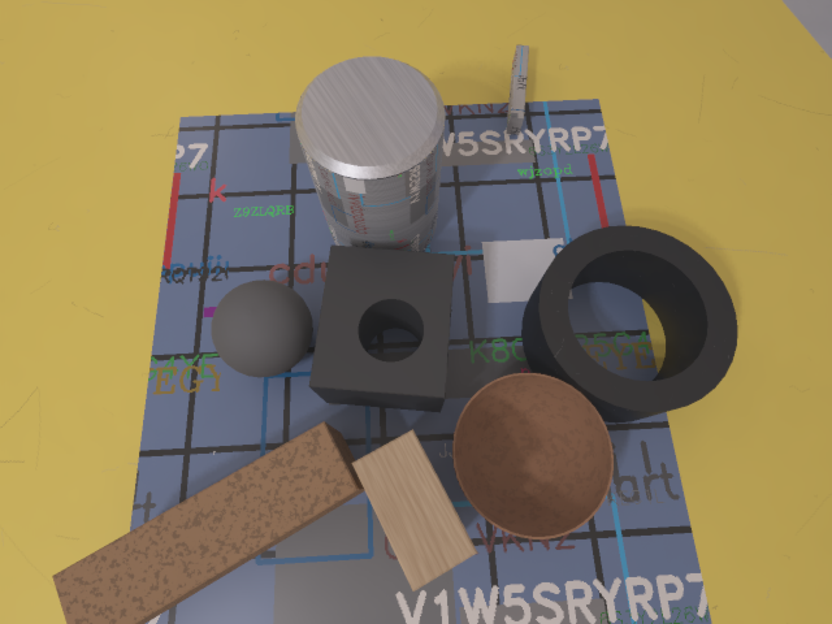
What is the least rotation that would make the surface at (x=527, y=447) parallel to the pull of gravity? 90°.
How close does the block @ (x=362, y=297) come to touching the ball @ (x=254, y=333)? 0.9 cm.
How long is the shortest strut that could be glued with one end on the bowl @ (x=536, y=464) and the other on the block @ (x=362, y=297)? 1.1 cm.
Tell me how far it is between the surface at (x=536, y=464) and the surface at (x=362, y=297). 14.1 cm.
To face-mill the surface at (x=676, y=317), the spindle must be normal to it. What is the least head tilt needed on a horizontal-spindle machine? 0°.
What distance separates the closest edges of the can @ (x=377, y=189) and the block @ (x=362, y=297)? 1.0 cm.
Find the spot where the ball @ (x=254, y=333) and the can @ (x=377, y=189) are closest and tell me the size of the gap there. 4.4 cm.
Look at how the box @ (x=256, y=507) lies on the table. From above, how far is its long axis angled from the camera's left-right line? 30°.
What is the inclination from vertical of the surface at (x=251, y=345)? 54°.
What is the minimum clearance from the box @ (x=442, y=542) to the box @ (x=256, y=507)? 0.4 cm.
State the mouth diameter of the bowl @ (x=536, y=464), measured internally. 8.0 cm.
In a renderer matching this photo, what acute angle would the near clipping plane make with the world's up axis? 71°.
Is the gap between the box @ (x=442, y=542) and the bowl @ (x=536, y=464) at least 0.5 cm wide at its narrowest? Yep.
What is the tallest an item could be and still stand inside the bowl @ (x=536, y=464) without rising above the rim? 3.9 cm.
